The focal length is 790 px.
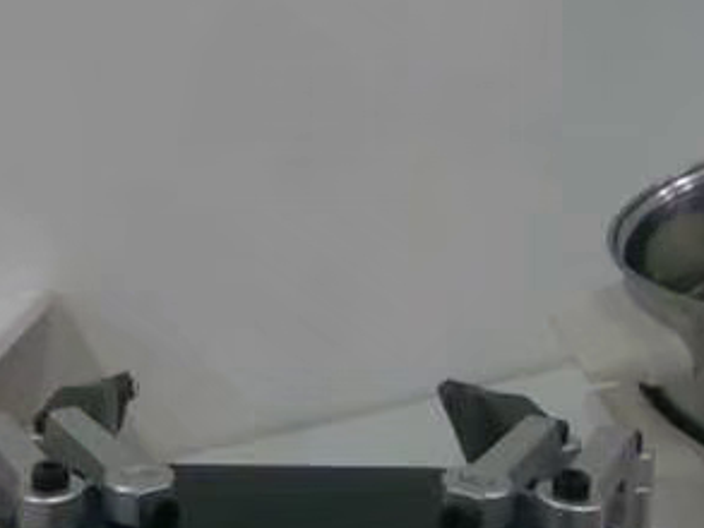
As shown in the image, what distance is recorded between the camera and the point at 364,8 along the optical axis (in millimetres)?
676

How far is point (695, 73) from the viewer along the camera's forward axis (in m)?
0.687

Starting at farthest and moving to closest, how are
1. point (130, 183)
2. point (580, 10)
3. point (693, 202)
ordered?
1. point (130, 183)
2. point (580, 10)
3. point (693, 202)

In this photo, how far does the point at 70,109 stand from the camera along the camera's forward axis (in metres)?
0.703

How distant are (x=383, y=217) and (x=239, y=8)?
0.749 feet

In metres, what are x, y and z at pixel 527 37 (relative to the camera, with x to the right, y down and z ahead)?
(0.148, -0.194, 0.682)

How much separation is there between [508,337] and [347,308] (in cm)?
15.2

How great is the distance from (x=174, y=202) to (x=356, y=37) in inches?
8.92

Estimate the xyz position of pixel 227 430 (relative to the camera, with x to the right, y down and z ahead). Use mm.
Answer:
(-127, 167, 801)

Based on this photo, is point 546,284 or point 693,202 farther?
point 546,284

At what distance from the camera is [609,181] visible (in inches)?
28.35

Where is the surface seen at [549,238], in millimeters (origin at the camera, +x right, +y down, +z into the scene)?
(175, -24, 737)

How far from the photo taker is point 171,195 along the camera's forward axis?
0.727 m

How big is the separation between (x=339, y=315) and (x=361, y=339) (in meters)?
0.031

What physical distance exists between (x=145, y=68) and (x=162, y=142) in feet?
0.228

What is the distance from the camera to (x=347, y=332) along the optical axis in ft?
2.520

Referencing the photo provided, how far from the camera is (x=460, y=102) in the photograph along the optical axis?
69.9 cm

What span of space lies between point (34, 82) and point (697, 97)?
0.585 meters

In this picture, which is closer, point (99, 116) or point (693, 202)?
point (693, 202)

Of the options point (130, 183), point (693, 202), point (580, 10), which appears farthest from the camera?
point (130, 183)

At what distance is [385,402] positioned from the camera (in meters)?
0.789

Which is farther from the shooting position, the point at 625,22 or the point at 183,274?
the point at 183,274

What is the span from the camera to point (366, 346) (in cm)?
77.2
